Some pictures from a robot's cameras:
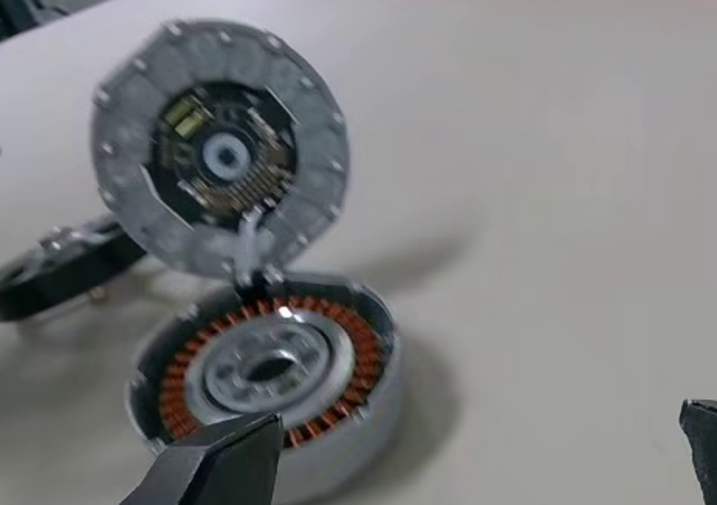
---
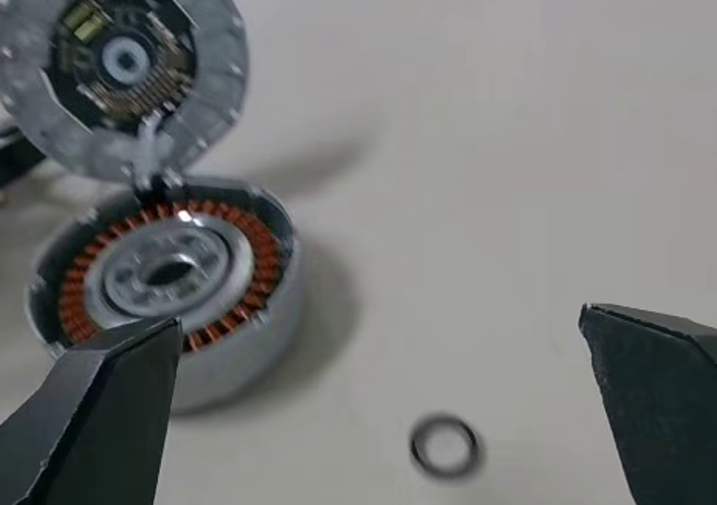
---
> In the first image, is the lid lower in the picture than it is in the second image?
Yes.
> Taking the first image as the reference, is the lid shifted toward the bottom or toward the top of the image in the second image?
Toward the top.
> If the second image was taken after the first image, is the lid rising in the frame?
Yes.
